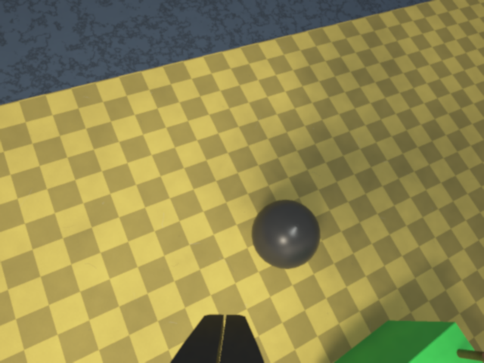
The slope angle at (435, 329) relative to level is 90°.
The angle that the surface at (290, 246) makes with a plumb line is 55°.
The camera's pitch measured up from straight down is 24°.
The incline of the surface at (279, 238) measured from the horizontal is 35°.
